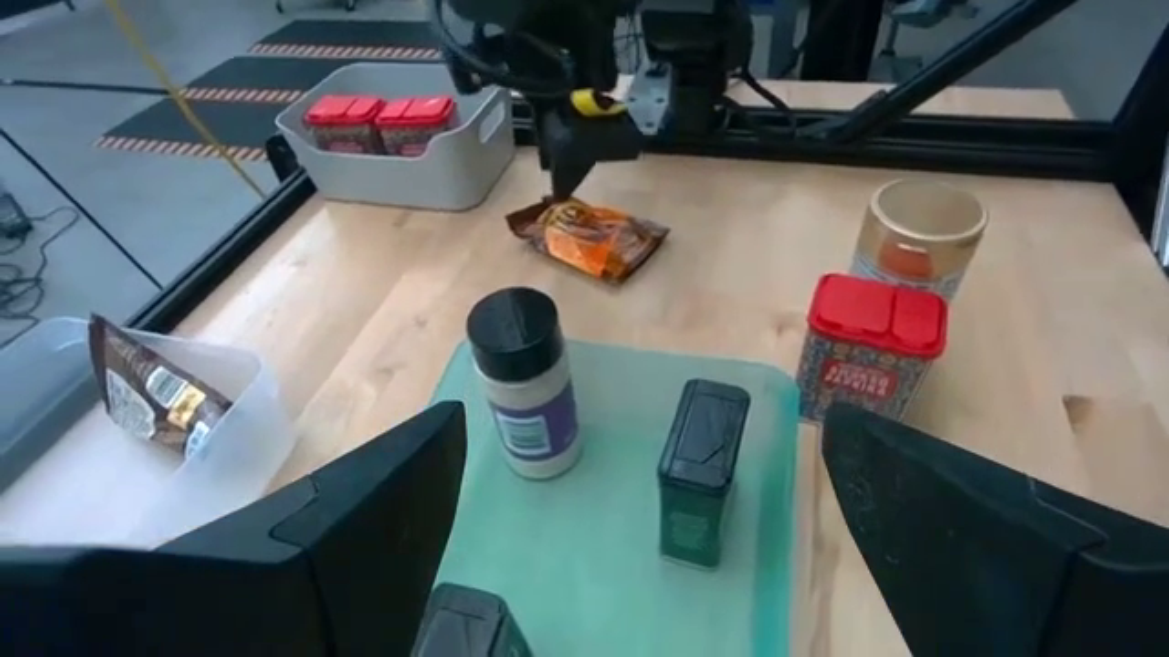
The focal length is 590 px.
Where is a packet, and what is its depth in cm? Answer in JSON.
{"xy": [594, 238], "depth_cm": 45.9}
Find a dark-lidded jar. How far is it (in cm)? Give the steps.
Position in the image: (514, 320)
Edge pixels: (485, 392), (569, 374)
Span in the image = √((569 − 485)² + (392 − 374)²) = 86 px
True span ≈ 4.2 cm
Distance from the camera = focal length × true span / span in the image = 590 × 4.2 / 86 = 28.8 cm
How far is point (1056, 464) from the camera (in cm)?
32.4
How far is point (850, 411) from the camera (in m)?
0.099
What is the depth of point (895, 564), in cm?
8.6
